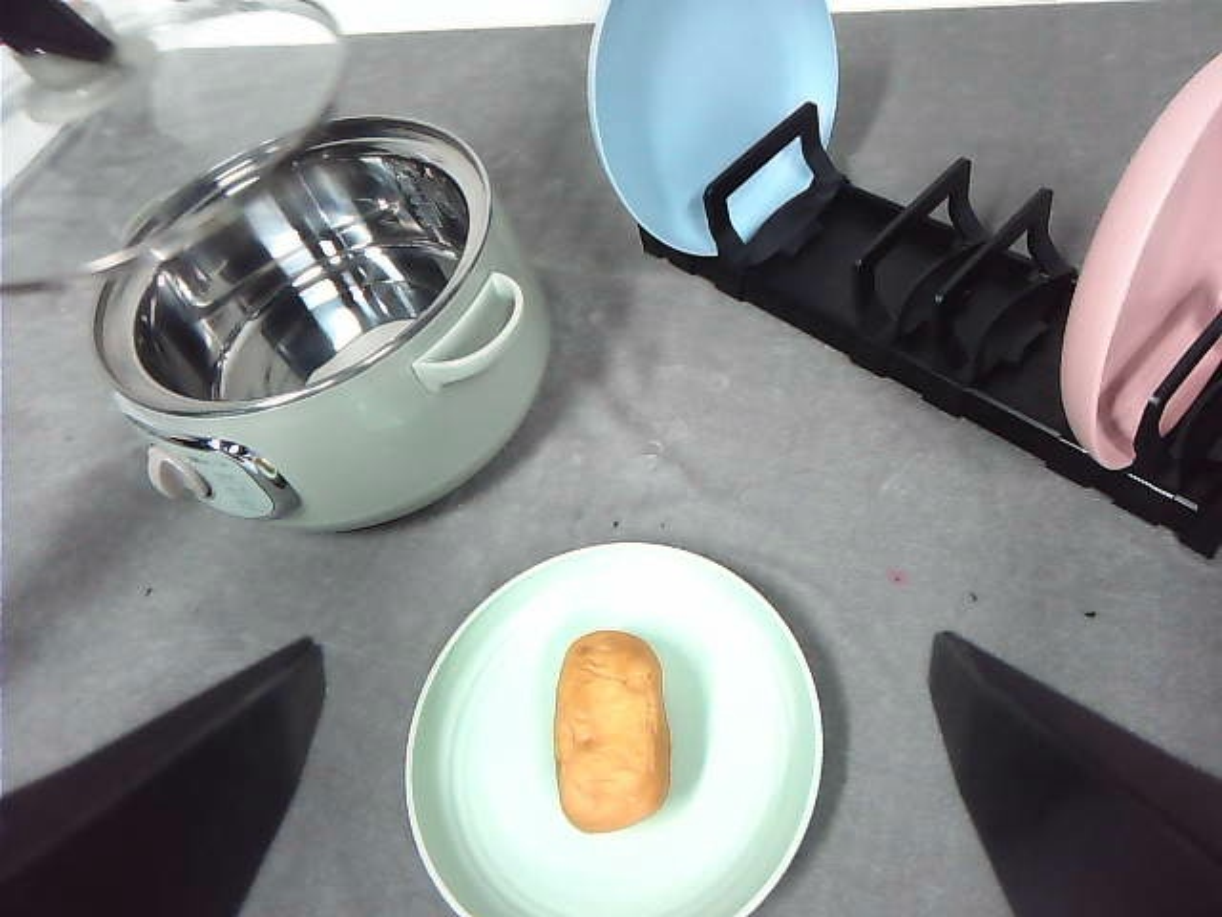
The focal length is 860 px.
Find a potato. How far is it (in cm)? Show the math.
Location: (611, 730)
Edges: (612, 631), (612, 831)
Apparent size = 831 - 631 = 200 px
Actual size ≈ 8.8 cm
Depth = focal length × actual size / apparent size = 860 × 8.8 / 200 = 37.8 cm
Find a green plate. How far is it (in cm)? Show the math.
Location: (745, 713)
Edges: (409, 729), (821, 729)
Apparent size = 821 - 409 = 412 px
Actual size ≈ 19.9 cm
Depth = focal length × actual size / apparent size = 860 × 19.9 / 412 = 41.5 cm
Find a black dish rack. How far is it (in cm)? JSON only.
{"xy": [917, 287], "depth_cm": 52.6}
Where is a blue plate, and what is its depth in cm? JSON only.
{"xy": [707, 115], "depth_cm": 56.9}
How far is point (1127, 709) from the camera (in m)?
0.39
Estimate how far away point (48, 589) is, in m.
0.56
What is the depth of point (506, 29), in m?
0.85
